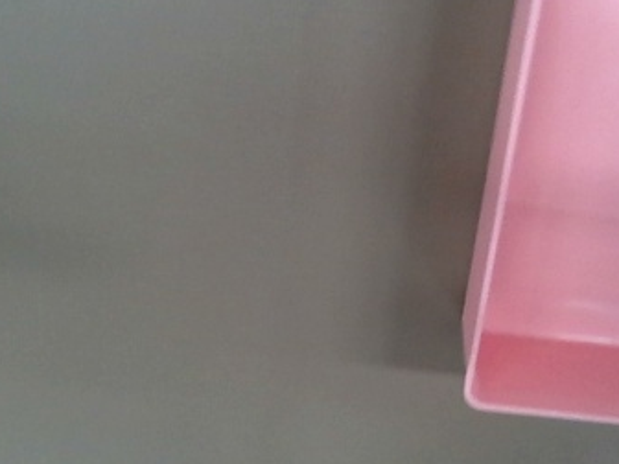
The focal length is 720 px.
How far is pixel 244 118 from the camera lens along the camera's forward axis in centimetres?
52.4

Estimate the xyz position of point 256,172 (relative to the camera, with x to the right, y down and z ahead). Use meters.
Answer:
(-0.039, -0.045, 0.536)

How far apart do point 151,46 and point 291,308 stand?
8.80 inches

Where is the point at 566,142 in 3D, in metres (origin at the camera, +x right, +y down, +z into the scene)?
(0.186, -0.065, 0.508)

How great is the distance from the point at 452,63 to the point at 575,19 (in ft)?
0.290

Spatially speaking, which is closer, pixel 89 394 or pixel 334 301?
pixel 334 301

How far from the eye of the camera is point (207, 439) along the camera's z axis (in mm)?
613

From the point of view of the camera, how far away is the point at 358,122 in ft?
1.700

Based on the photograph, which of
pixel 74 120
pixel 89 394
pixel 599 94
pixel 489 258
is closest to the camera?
pixel 489 258

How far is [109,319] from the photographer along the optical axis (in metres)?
0.585

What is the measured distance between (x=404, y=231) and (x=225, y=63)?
0.592 feet

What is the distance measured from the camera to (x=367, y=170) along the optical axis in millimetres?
528

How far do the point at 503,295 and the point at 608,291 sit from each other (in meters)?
0.081

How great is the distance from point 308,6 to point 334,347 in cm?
26.3

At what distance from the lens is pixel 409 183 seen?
0.529 meters

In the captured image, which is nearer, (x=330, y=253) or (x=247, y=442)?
(x=330, y=253)

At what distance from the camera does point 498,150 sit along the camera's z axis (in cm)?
48.0

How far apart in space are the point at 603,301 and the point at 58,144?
433 mm

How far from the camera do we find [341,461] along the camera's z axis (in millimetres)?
609

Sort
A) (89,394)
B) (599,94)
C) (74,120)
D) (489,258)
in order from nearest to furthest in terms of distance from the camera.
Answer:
(489,258), (599,94), (74,120), (89,394)

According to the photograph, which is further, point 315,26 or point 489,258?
point 315,26

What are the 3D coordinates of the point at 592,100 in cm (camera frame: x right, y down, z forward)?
(20.1, -9.4, 49.7)

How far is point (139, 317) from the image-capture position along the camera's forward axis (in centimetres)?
58.2
